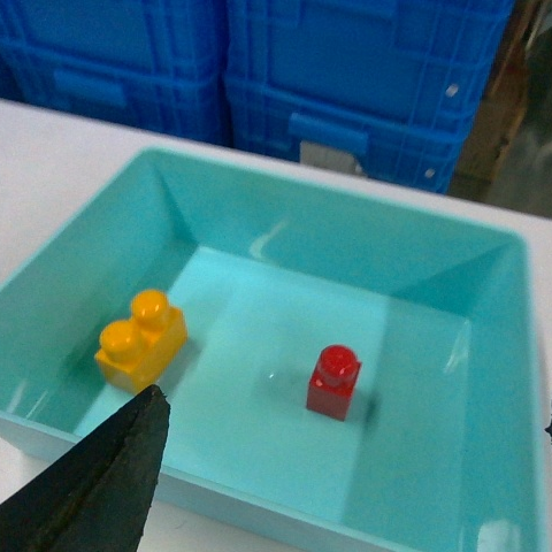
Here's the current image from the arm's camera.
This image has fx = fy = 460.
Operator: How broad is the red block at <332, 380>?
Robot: Approximately 3.0 cm
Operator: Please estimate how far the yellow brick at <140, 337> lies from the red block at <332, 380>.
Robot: Approximately 13.1 cm
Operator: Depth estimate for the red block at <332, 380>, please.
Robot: Approximately 30.6 cm
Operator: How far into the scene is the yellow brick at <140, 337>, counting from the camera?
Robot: Approximately 30.8 cm
